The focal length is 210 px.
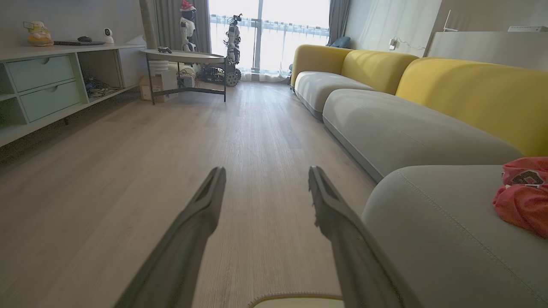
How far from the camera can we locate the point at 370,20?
2854mm

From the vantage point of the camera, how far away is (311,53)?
288.7 centimetres

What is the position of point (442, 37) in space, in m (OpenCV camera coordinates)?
(1.446, -0.946, 1.722)

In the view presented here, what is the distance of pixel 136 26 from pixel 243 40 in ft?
5.509

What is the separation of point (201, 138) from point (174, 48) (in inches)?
97.94

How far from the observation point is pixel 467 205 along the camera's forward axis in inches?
17.36

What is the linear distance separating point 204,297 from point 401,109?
1.271 meters

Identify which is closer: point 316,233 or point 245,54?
point 316,233

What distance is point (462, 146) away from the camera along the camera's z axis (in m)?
0.804

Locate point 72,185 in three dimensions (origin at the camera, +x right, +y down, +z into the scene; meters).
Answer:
(-0.886, 0.167, 0.903)

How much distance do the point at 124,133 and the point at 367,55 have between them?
2432 millimetres

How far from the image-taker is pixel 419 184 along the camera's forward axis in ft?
1.754

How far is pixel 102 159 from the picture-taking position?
110.8 cm

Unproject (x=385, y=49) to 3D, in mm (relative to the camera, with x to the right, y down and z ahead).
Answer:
(1343, -1168, 2453)

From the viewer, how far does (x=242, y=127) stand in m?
1.694

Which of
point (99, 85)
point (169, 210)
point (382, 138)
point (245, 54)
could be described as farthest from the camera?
point (245, 54)

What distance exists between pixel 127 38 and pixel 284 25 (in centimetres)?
243.1

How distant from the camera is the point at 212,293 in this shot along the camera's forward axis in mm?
566

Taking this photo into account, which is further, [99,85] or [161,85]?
[161,85]

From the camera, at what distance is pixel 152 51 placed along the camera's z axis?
1909 millimetres

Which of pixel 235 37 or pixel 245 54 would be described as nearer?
pixel 235 37

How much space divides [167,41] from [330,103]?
9.253 ft

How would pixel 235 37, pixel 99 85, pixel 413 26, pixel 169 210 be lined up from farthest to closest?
pixel 235 37, pixel 413 26, pixel 99 85, pixel 169 210
